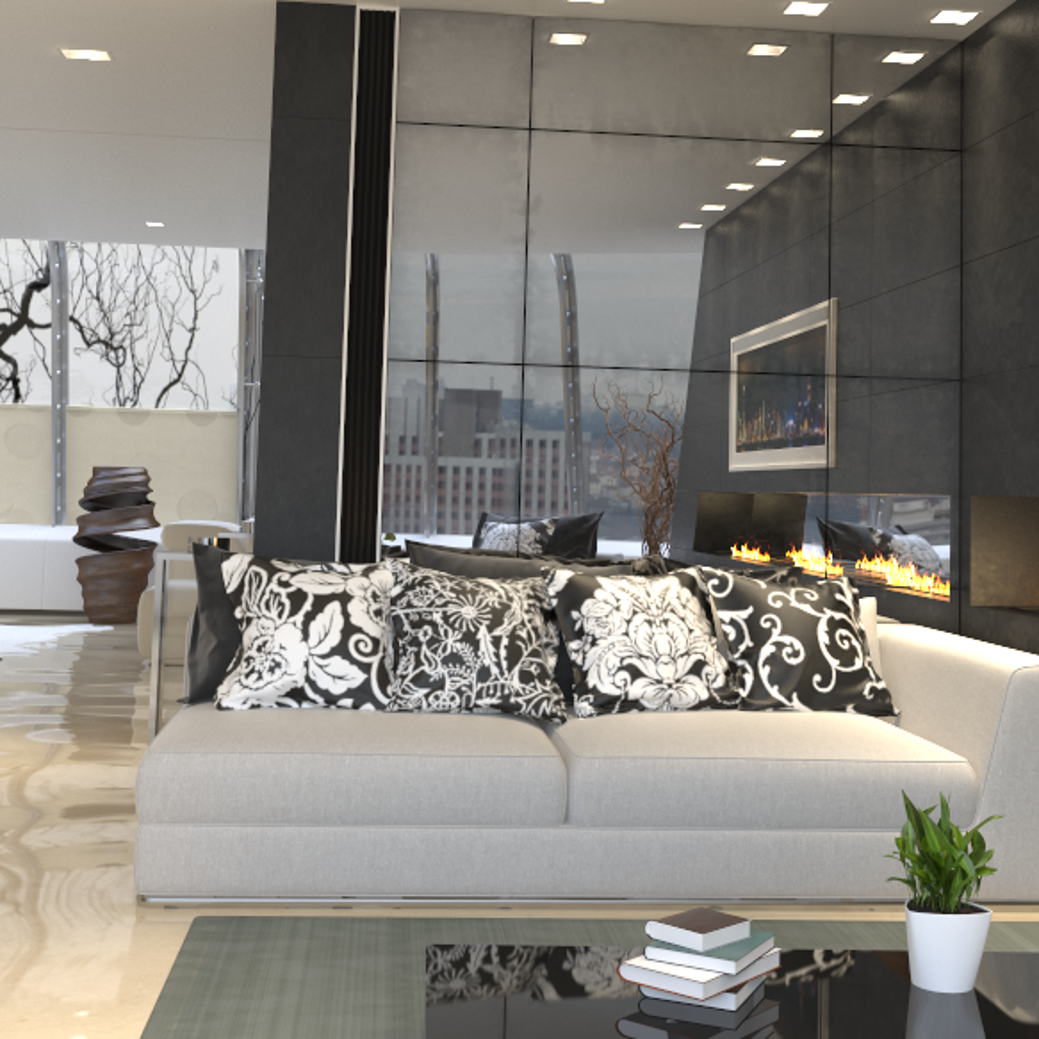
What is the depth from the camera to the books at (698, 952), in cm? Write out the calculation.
Edges: (620, 964), (757, 991)
Real size across the view ≈ 26.6 cm
Size in the image = sqrt((757 - 620)^2 + (991 - 964)^2) = 140 px
Focal length ≈ 1580 px
Distance from the camera = focal length * real size / size in the image = 1580 * 26.6 / 140 = 300.2 cm
